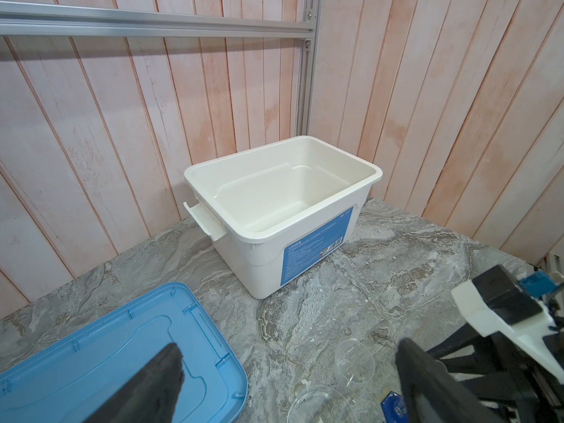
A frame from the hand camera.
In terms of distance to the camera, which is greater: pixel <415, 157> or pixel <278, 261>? Pixel <415, 157>.
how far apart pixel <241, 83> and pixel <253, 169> 228 mm.
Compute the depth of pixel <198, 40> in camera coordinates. 495 mm.
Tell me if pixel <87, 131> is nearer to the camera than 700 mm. Yes.
